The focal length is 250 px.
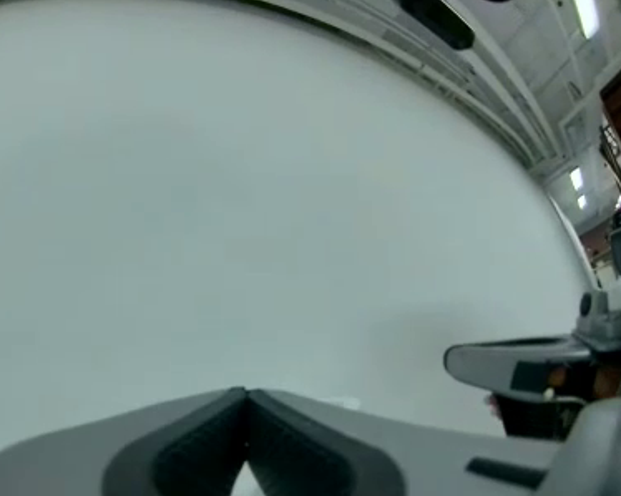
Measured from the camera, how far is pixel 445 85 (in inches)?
58.17

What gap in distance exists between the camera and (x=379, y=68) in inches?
44.16

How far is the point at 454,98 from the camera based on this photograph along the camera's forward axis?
1.730 m

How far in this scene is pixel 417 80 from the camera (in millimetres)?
1424
